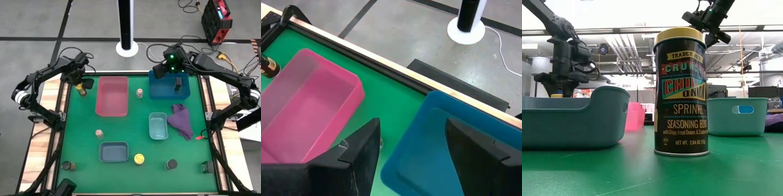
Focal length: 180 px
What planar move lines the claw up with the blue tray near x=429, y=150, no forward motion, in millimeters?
Right 48 millimetres and down 168 millimetres.

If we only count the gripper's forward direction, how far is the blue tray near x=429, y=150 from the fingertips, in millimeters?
Approximately 200 millimetres.

